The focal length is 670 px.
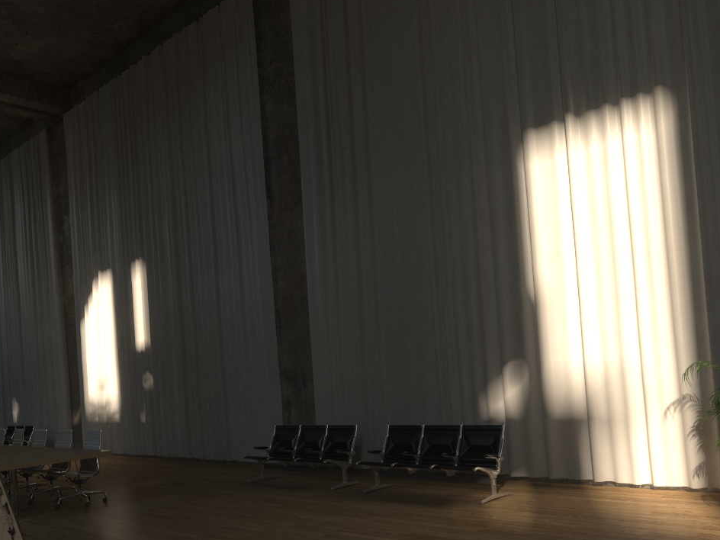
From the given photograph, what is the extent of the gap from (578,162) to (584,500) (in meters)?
3.95

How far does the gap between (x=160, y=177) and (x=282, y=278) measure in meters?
4.38

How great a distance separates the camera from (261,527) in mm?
6806

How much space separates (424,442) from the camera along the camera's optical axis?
840cm

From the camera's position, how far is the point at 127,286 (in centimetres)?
1526

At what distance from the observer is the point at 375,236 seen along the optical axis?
10.3 metres

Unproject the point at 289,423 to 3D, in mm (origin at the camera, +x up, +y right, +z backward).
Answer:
(-2706, -1249, -11616)

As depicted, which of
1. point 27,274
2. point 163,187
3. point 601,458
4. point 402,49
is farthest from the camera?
point 27,274

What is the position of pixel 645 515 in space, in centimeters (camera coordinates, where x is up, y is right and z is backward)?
(-233, 273, -611)

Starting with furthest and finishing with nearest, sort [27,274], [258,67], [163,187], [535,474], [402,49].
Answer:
[27,274], [163,187], [258,67], [402,49], [535,474]

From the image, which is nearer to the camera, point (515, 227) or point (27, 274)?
point (515, 227)

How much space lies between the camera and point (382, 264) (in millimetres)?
10174

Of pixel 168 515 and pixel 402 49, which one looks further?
pixel 402 49

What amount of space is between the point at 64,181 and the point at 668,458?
53.3 feet

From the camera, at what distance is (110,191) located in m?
16.0

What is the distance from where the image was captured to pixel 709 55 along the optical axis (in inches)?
288

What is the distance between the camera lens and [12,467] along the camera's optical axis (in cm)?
786

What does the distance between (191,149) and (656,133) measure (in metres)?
9.06

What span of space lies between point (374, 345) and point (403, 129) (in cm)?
319

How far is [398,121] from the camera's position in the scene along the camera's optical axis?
399 inches

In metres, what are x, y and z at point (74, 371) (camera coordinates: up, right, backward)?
(-2.66, -7.47, -17.41)

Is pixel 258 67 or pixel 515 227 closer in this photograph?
pixel 515 227

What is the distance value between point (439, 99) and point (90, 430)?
22.4ft
